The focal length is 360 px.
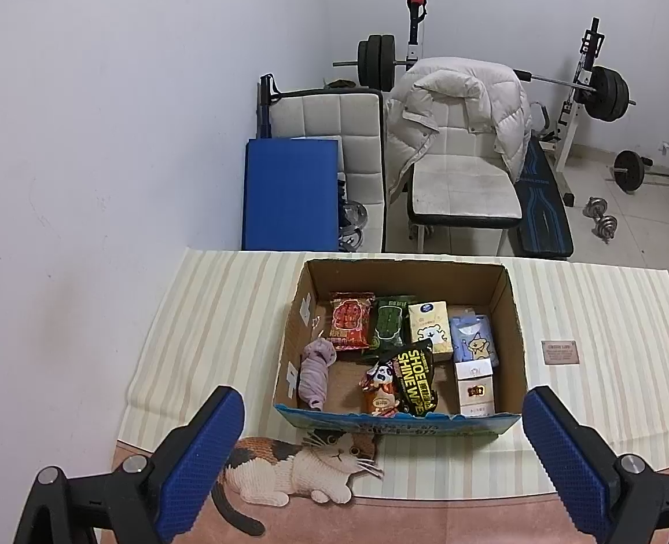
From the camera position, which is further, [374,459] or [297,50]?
[297,50]

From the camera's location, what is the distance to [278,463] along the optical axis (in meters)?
0.48

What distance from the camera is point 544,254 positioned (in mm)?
1435

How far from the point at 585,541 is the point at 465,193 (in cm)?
116.7

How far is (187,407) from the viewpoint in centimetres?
55.5

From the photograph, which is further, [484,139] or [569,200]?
[569,200]

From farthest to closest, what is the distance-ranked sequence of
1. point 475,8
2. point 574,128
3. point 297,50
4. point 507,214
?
point 574,128, point 475,8, point 297,50, point 507,214

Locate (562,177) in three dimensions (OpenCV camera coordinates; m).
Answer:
(1.381, -0.604, 1.813)

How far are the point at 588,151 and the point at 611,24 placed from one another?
3.247 feet

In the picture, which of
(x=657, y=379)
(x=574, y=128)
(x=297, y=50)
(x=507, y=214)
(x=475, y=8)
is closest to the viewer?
(x=657, y=379)

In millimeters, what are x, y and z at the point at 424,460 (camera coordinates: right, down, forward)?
(125, 275, 456)

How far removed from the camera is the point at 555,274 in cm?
62.0

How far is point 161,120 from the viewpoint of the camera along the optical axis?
62.9cm

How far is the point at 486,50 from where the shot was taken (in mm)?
1646

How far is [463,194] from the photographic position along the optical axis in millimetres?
1232

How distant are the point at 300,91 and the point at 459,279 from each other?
2.793ft

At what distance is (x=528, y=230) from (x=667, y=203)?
1502 millimetres

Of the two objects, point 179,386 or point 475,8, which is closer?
point 179,386

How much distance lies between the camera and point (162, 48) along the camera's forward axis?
0.57 m

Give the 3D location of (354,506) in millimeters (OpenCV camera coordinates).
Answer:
(19, 332, 428)

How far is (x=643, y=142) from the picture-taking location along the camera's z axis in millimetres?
1734

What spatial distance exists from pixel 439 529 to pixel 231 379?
1.351 feet

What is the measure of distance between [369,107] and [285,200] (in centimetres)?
38.8
